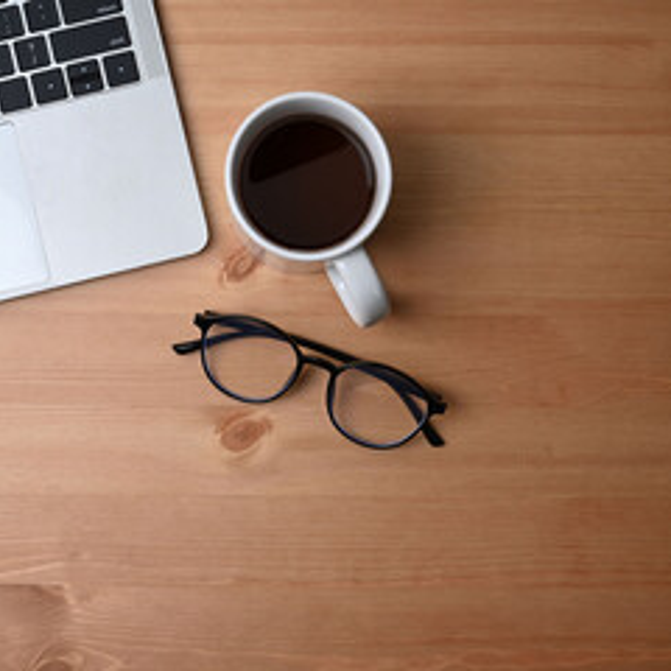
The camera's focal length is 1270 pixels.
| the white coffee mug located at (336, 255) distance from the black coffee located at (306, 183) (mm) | 54 |
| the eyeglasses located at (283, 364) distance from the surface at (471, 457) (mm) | 111 |
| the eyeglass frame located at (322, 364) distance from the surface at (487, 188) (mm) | 128 |
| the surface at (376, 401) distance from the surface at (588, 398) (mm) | 113 |
